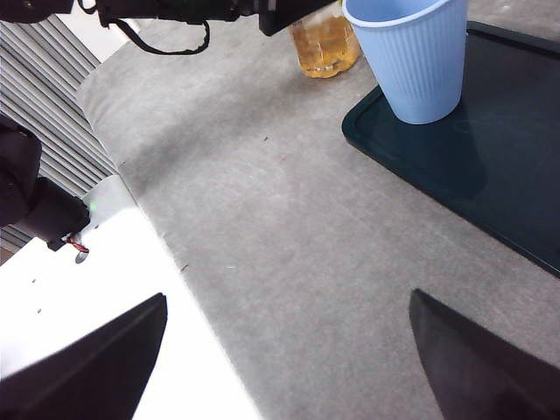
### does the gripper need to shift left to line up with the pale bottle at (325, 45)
No

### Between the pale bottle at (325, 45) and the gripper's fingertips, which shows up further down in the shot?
The gripper's fingertips

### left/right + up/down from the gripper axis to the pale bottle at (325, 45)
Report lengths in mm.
Right 37 mm and up 81 mm

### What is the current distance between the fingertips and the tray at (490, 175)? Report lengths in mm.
219 mm

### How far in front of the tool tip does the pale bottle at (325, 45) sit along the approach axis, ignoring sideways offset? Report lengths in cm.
30.3 cm

